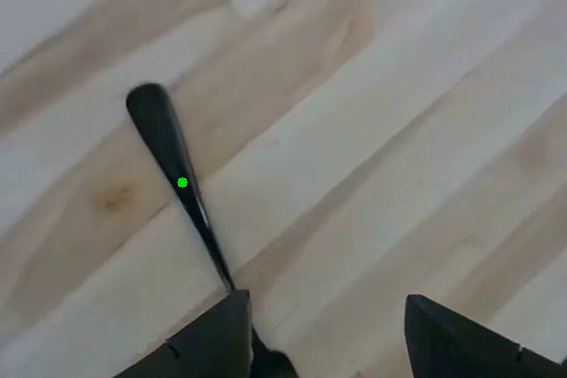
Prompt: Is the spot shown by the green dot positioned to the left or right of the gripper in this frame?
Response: left

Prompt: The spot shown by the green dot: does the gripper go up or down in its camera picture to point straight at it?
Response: up

